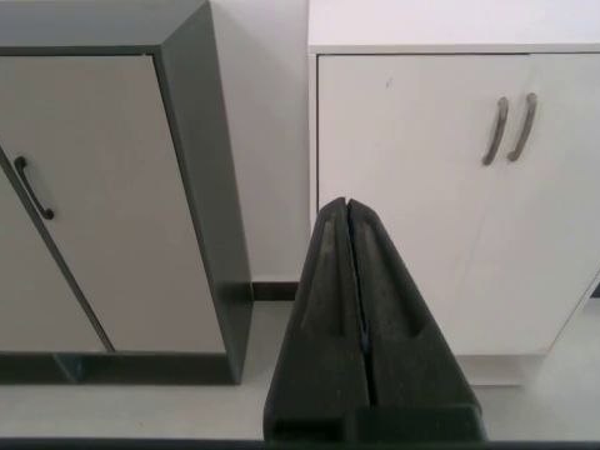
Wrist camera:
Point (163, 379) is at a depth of 102 cm.
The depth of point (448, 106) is 53 cm.
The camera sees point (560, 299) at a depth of 76 cm.
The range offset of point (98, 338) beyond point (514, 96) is 39 cm.
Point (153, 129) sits 57 cm from the camera.
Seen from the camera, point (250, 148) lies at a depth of 92 cm.
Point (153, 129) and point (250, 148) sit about 36 cm from each other.
